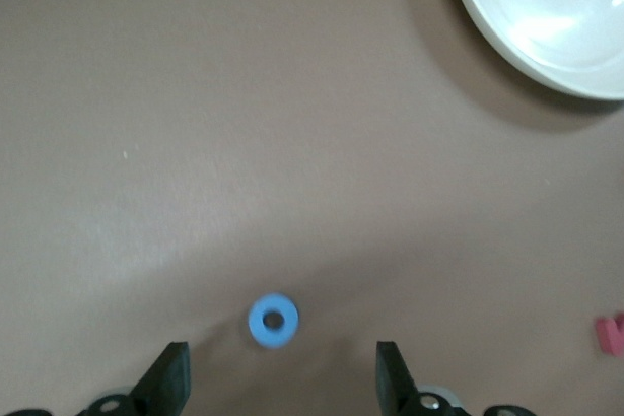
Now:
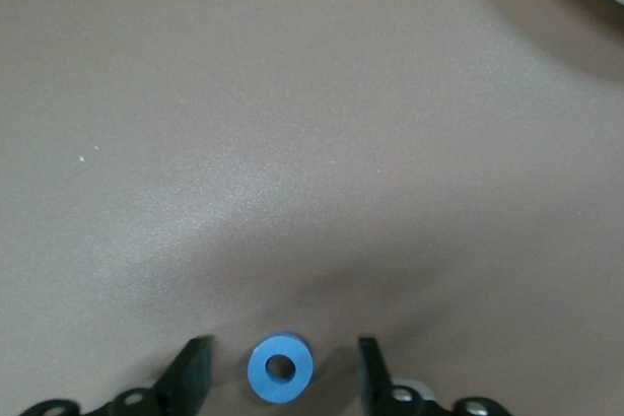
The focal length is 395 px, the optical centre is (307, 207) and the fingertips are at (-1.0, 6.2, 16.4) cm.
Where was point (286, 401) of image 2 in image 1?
[279, 346]
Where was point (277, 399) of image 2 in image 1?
[272, 345]
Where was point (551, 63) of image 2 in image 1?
[475, 108]
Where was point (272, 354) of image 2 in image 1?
[267, 309]
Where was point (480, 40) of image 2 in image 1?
[427, 88]
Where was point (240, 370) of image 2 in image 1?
[242, 323]
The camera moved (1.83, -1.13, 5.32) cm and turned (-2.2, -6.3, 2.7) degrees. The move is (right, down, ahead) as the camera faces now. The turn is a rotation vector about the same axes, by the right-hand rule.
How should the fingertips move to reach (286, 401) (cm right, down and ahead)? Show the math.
Same point in image 1: (279, 346)
Lens distortion: small
Without the rotation = (279, 346) rotated by (2.2, 6.3, -2.7) degrees = (329, 329)
Parallax in y = 329 - 401 = -72 px
Pixels from centre = 329 - 207 = 122 px
Depth = (focal length * move down - pixels from centre * move ahead) / parallax = (395 * (-1.13) - 122 * 5.32) / (-72) = (-446.35 - 649.04) / (-72) = -1095.39 / (-72) = 15.2 cm
Right of the camera = (x - centre x) * depth / focal length = (286 - 307) * 15.2 / 395 = -0.8 cm
Down from the camera = (y - centre y) * depth / focal length = (401 - 207) * 15.2 / 395 = 7.5 cm
From the fingertips = (right, down, depth) - fingertips = (-0.8, 7.5, 15.2) - (-1.0, 6.2, 16.4) = (0.2, 1.3, -1.2) cm
Is that point where the fingertips would close? maybe
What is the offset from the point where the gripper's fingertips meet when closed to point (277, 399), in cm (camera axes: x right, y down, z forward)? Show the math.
Same point in image 1: (272, 345)
Lens distortion: small
Without the rotation = (272, 345) rotated by (2.2, 6.3, -2.7) degrees = (322, 328)
Parallax in y = 328 - 399 = -71 px
Pixels from centre = 328 - 207 = 121 px
Depth = (focal length * move down - pixels from centre * move ahead) / parallax = (395 * (-1.13) - 121 * 5.32) / (-71) = (-446.35 - 643.72) / (-71) = -1090.07 / (-71) = 15.4 cm
Right of the camera = (x - centre x) * depth / focal length = (277 - 307) * 15.4 / 395 = -1.2 cm
Down from the camera = (y - centre y) * depth / focal length = (399 - 207) * 15.4 / 395 = 7.5 cm
From the fingertips = (right, down, depth) - fingertips = (-1.2, 7.5, 15.4) - (-1.0, 6.2, 16.4) = (-0.2, 1.3, -1.0) cm
Is that point where the fingertips would close? maybe
